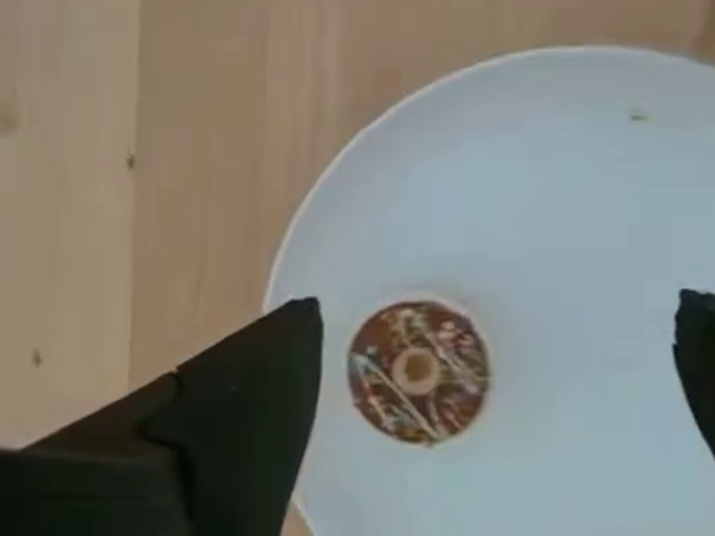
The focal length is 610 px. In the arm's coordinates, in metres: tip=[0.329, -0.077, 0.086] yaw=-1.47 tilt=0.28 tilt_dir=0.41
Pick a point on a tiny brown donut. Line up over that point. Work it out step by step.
Tiny brown donut: at (419, 370)
Where the gripper would land: (494, 242)
Gap right in the picture ~ -0.024 m
Gap up in the picture ~ -0.041 m
Picture right, in the arm's axes = (cos(yaw), sin(yaw)) = (cos(-1.47), sin(-1.47)) = (0.101, -0.995)
Picture up, in the arm's axes = (-sin(yaw), cos(yaw)) = (0.995, 0.101)
Move = gap right * picture right + gap up * picture up = -0.024 * (0.101, -0.995) + (-0.041) * (0.995, 0.101) = (-0.043, 0.020) m
New position = tip + move = (0.329, -0.077) + (-0.043, 0.020) = (0.286, -0.057) m
Length of the move = sqrt((-0.043)**2 + 0.020**2) = 0.047 m
Lined up before the move (within 0.02 m)? 0.047 >= 0.02, so no
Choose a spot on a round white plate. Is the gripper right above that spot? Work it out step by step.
Round white plate: at (640, 216)
Where the gripper would land: (494, 242)
Gap right in the picture ~ 0.044 m
Gap up in the picture ~ 0.009 m
Picture right, in the arm's axes = (cos(yaw), sin(yaw)) = (cos(-1.47), sin(-1.47)) = (0.101, -0.995)
Picture up, in the arm's axes = (-sin(yaw), cos(yaw)) = (0.995, 0.101)
Move = gap right * picture right + gap up * picture up = 0.044 * (0.101, -0.995) + 0.009 * (0.995, 0.101) = (0.013, -0.043) m
New position = tip + move = (0.329, -0.077) + (0.013, -0.043) = (0.342, -0.120) m
Length of the move = sqrt(0.013**2 + (-0.043)**2) = 0.045 m
Lined up (within 0.02 m)? 0.045 >= 0.02, so no
